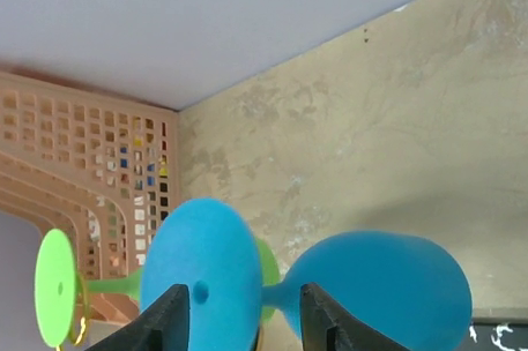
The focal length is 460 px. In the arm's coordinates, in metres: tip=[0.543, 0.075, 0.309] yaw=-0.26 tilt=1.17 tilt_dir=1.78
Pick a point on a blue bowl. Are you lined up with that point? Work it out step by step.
Blue bowl: at (389, 293)
Going straight down, the gripper lands at: (405, 283)
Offset right in the picture ≈ -0.005 m
Offset up in the picture ≈ -0.004 m
Picture right, in the arm's axes = (cos(yaw), sin(yaw)) = (cos(-0.26), sin(-0.26)) = (0.966, -0.257)
Picture up, in the arm's axes = (-sin(yaw), cos(yaw)) = (0.257, 0.966)
Move = offset right × picture right + offset up × picture up = -0.005 × (0.966, -0.257) + (-0.004) × (0.257, 0.966) = (-0.006, -0.003) m
Goal = tip + move = (0.543, 0.075) + (-0.006, -0.003) = (0.537, 0.072) m
Length of the move = √((-0.006)² + (-0.003)²) = 0.007 m
Lined up (within 0.02 m)? 0.007 < 0.02, so yes
